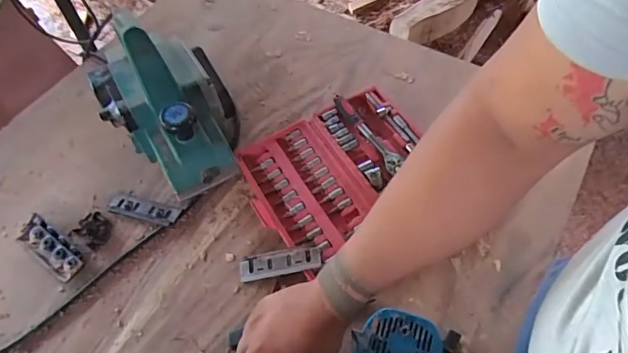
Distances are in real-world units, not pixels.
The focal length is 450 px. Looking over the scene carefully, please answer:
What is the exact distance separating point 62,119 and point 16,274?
0.904ft

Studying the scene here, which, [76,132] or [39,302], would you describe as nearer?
[39,302]

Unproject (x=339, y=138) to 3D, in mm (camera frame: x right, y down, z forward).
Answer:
(40, -59, 699)

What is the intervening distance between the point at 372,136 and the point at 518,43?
0.35 metres

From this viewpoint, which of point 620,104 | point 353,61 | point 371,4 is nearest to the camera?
point 620,104

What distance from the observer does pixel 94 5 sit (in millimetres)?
2525

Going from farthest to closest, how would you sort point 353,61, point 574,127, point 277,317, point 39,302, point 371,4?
1. point 371,4
2. point 353,61
3. point 39,302
4. point 277,317
5. point 574,127

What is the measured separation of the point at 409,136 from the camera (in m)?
0.69

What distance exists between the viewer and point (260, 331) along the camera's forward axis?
0.47m

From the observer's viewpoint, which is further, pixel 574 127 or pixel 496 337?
pixel 496 337

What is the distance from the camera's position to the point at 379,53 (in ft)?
2.78

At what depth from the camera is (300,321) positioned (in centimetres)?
45.5

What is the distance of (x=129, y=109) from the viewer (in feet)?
2.10

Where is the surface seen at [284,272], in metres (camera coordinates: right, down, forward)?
(-0.037, 0.124, 0.587)

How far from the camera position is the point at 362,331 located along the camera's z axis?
0.53 m

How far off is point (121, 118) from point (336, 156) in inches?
12.30

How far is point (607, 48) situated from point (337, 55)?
0.64 metres

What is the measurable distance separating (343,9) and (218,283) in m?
1.20

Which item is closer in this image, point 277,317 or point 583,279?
point 583,279

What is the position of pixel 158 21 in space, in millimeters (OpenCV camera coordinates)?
(-302, -301, 888)

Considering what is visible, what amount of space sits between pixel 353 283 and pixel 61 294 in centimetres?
40.6

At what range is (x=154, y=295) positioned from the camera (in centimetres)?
59.8

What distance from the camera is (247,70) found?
84.0cm
